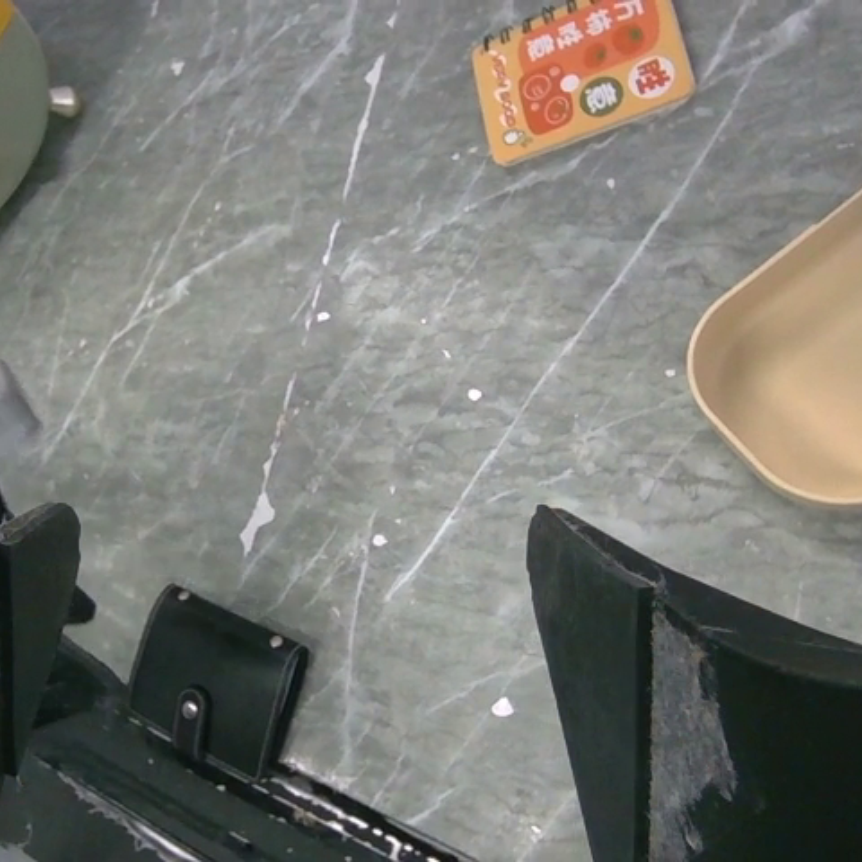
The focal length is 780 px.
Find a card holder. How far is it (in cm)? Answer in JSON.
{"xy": [218, 674], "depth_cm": 44.3}
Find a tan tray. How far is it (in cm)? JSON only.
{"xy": [857, 372], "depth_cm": 33.3}
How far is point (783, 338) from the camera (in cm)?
35.0
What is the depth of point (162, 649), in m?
0.465
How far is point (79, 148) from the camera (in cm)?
62.6
